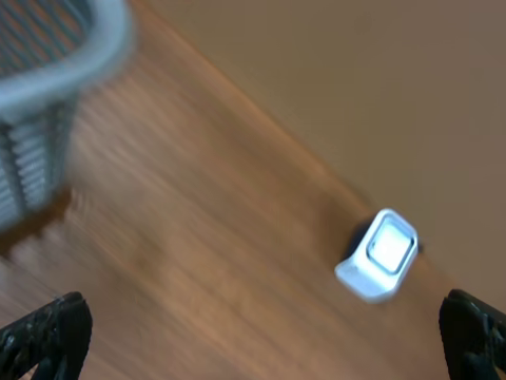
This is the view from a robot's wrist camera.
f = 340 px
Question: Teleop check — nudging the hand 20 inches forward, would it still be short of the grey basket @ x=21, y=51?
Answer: No.

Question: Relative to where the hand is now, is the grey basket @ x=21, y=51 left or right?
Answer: Left.

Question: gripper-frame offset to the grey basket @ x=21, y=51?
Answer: Left 9.4 inches; up 1.9 inches; forward 11.1 inches.

